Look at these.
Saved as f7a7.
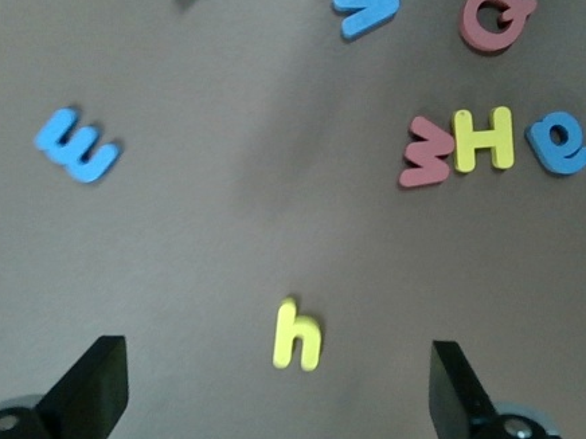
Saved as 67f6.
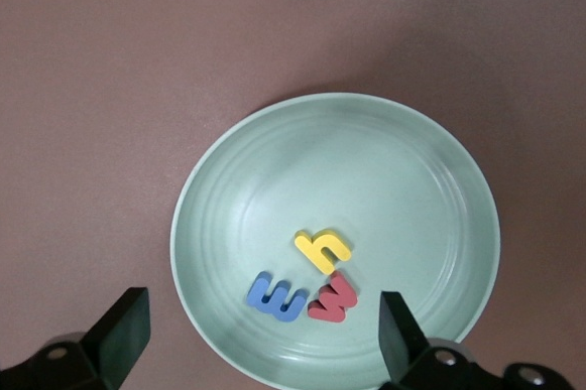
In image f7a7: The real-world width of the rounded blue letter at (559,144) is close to three centimetres.
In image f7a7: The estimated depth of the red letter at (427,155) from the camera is twenty-seven centimetres.
